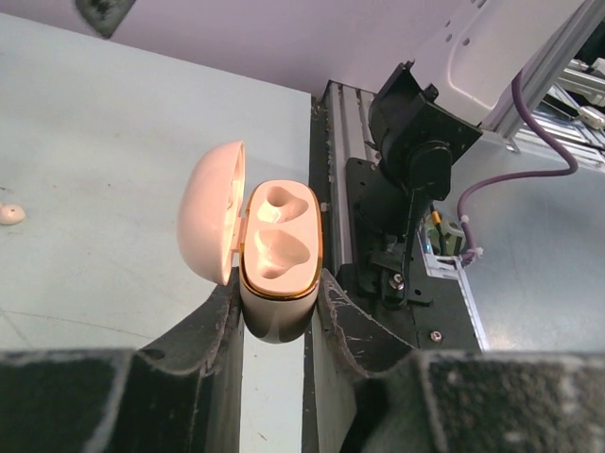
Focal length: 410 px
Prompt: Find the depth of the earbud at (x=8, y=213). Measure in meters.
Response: About 0.302 meters from the camera.

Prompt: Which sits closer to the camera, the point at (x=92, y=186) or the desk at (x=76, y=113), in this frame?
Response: The point at (x=92, y=186) is the nearer one.

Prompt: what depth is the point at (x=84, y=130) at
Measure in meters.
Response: Its depth is about 0.409 meters.

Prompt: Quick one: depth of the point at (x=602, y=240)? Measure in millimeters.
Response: The camera is 534 millimeters from the point at (x=602, y=240).

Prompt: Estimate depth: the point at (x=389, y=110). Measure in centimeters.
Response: The camera is 33.3 centimeters from the point at (x=389, y=110).

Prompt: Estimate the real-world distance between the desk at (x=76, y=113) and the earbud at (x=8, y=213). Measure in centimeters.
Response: It comes to 16.7 centimeters.

